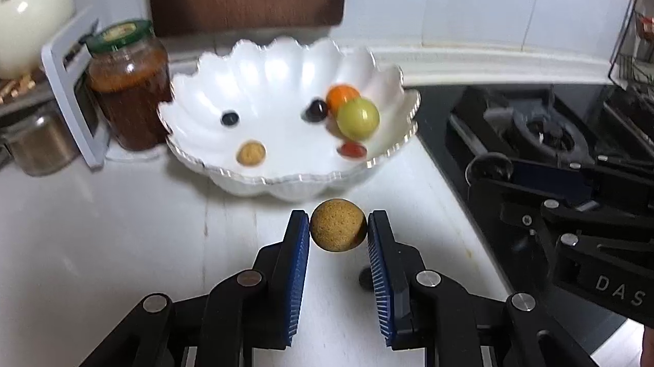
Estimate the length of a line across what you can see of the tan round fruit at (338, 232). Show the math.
True size ≈ 2.1 cm
Endpoints: (338, 198), (338, 252)
Size in pixels = 252 − 198 = 54 px
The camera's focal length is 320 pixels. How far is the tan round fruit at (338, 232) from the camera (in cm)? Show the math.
Distance from the camera = focal length × true size ÷ size in pixels = 320 × 2.1 ÷ 54 = 12.4 cm
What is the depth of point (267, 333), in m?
0.065
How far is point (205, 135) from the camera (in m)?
0.342
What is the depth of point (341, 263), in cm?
25.4
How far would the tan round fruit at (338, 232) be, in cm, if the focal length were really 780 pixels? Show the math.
Distance from the camera = focal length × true size ÷ size in pixels = 780 × 2.1 ÷ 54 = 30.3 cm
